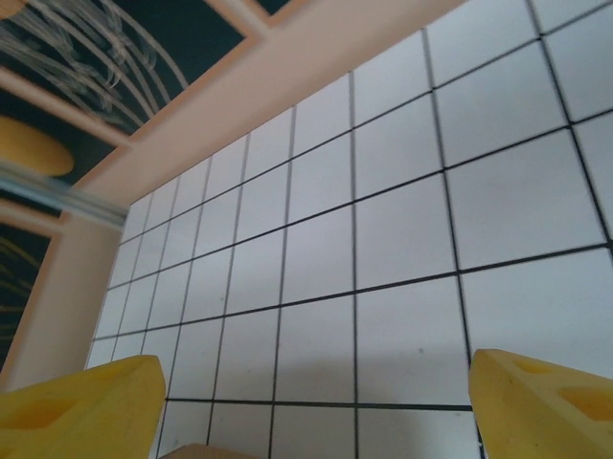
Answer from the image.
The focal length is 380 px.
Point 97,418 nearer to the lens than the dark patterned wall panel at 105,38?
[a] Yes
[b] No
[a]

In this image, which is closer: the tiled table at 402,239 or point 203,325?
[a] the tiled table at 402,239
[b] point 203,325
[a]

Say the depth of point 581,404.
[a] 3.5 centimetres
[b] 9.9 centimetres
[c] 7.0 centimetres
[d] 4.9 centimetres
[c]

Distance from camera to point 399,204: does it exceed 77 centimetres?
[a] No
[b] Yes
[a]

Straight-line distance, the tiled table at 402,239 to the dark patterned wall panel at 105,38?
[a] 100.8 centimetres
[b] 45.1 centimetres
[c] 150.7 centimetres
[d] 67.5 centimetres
[b]

